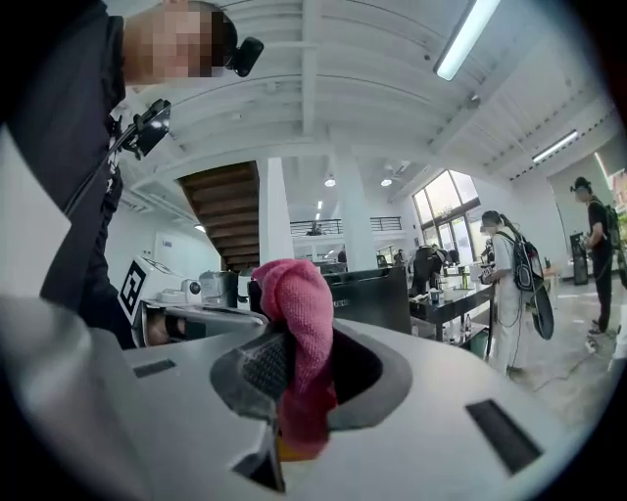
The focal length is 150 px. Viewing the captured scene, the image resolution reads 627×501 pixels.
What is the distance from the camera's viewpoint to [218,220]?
8.142 ft

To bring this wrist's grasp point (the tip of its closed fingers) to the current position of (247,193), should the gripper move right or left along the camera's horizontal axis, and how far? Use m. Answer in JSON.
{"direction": "left", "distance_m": 1.045}

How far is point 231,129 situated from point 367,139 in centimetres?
170.0

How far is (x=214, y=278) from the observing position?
85.51 inches

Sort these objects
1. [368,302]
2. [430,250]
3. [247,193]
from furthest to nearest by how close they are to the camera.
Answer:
[247,193], [430,250], [368,302]

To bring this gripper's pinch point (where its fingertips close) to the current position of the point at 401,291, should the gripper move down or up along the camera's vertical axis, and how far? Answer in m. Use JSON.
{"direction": "down", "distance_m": 0.071}

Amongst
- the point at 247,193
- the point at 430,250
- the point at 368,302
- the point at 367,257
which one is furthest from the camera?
the point at 247,193

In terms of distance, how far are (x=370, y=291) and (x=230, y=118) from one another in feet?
6.92

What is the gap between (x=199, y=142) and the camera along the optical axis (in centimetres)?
142.7

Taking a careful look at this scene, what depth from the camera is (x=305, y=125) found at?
1.35 meters

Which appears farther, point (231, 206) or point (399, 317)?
point (231, 206)

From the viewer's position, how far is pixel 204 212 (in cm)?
228.4

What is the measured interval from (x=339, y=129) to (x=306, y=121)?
0.50 metres

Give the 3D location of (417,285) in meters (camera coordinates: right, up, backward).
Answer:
(1.642, -0.591, -1.960)

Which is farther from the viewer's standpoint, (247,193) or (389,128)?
(247,193)

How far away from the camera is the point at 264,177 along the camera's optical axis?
1.66 m

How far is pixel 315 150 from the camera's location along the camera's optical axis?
164.2cm

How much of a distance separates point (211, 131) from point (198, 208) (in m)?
1.42

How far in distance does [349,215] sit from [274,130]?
136.5 cm

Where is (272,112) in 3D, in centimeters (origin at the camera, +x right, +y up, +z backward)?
(-42.9, 151.4, -129.0)

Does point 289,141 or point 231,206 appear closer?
point 289,141

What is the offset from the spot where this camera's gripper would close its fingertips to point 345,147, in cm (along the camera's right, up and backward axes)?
(40.1, 120.9, -139.8)

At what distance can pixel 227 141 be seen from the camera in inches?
57.10

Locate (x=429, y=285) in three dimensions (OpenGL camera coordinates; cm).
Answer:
(183.7, -59.6, -190.6)

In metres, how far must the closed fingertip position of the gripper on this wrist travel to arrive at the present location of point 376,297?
0.31

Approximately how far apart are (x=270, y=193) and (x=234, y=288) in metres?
1.83

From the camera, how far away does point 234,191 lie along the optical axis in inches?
85.65
